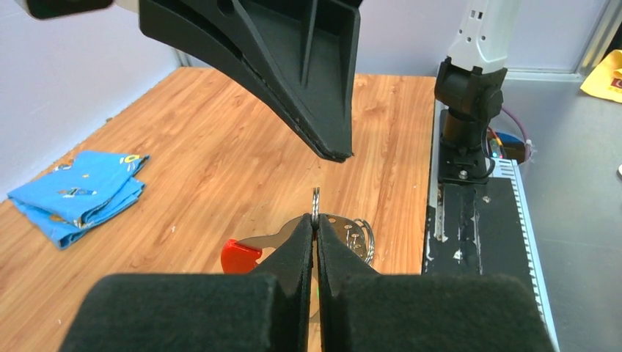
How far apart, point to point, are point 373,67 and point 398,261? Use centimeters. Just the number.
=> 57.1
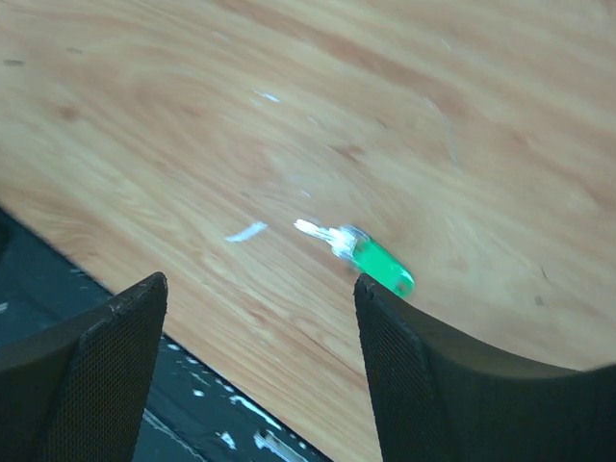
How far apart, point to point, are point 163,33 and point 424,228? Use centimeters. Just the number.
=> 26.9
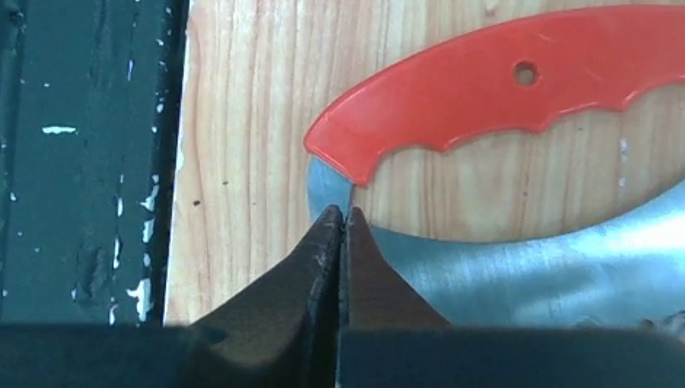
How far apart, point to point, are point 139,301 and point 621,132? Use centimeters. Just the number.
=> 13.6
